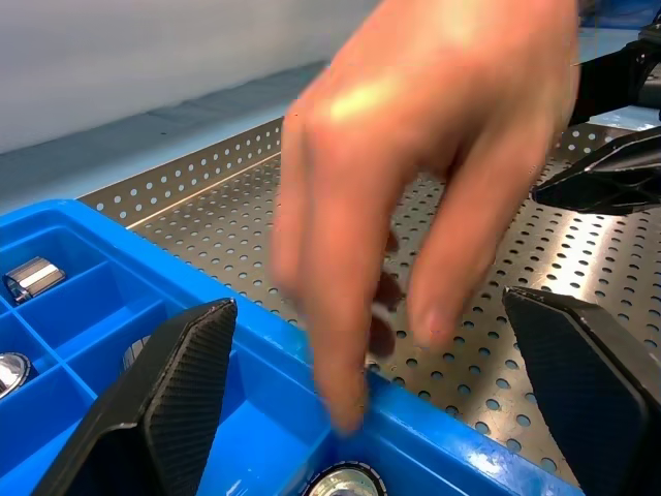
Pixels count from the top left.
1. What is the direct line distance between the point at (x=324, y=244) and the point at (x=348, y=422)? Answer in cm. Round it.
6 cm
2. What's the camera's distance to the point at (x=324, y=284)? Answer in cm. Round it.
10 cm
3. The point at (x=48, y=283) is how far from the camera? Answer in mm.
235 mm
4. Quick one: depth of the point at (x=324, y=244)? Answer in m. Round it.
0.10 m
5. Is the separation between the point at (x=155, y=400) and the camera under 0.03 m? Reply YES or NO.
NO
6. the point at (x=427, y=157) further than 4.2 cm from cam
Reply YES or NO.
YES
